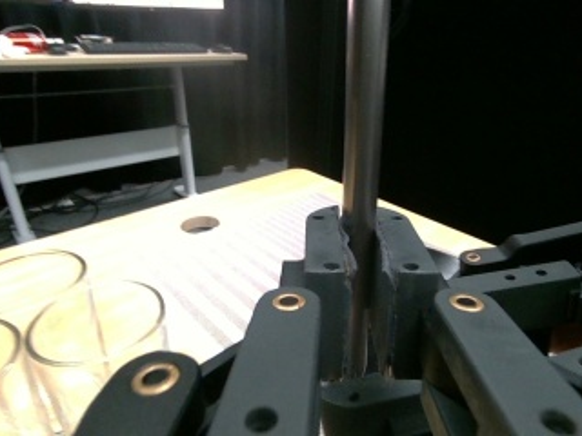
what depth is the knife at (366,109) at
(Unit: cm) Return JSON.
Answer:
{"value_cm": 9}
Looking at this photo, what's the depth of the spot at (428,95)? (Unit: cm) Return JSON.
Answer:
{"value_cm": 133}
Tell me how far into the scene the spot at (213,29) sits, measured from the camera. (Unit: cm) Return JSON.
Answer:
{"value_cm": 212}
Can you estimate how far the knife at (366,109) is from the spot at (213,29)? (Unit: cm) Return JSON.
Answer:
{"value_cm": 229}
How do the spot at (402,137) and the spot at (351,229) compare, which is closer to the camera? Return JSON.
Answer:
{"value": "spot at (351,229)"}
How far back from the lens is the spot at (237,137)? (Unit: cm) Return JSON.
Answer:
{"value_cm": 247}
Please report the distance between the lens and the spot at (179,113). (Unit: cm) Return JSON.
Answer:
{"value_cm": 192}
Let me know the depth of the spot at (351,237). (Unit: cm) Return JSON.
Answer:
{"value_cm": 10}
